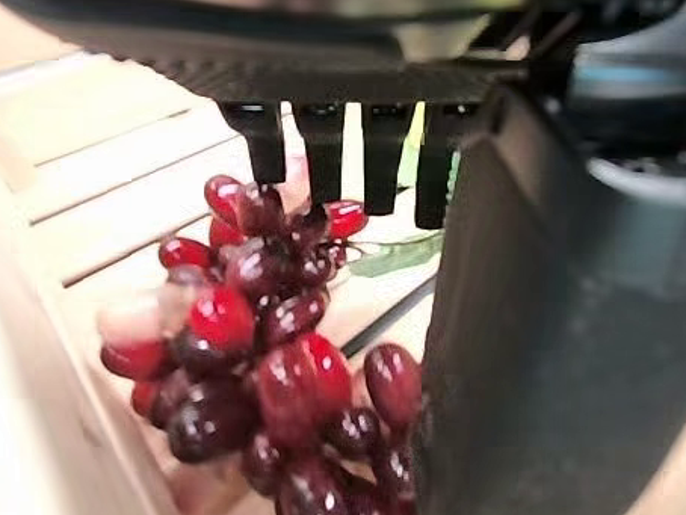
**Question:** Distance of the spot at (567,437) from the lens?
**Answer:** 64 mm

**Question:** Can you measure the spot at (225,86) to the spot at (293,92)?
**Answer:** 11 mm

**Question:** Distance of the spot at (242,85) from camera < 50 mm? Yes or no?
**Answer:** no

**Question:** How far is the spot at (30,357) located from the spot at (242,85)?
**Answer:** 75 mm

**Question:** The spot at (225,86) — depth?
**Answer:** 75 mm

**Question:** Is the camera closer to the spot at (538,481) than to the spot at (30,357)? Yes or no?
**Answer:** yes

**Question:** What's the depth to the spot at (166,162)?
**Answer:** 322 mm

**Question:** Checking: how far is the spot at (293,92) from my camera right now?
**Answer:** 76 mm

